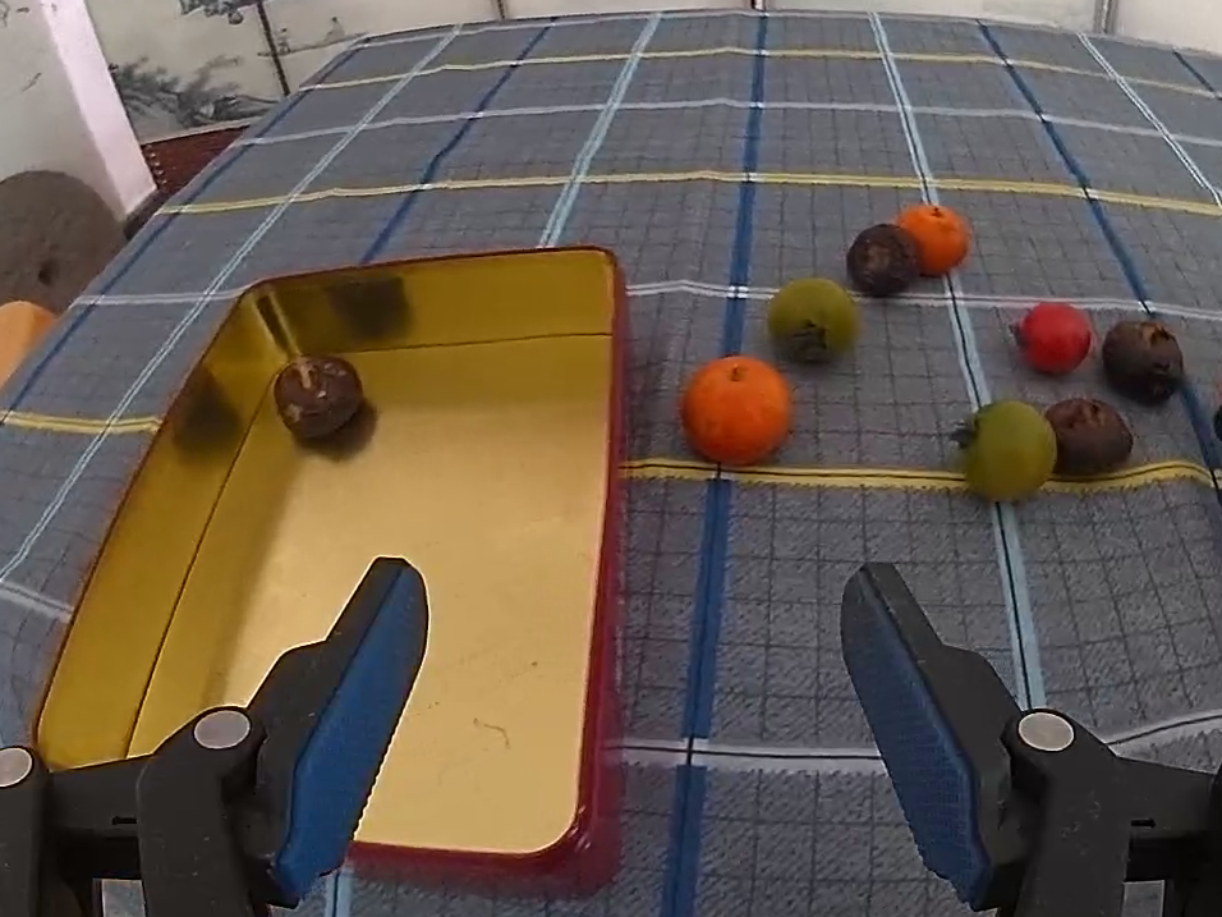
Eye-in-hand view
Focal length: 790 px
Which side edge of the image is the orange fruit near (736,403) not nearer to than the dark brown fruit near (1090,431), left or right? right
With left and right reversed by mistake, which of the orange fruit near (736,403) or the red fruit near (1056,334) would be picked as 'the one on the left'? the red fruit
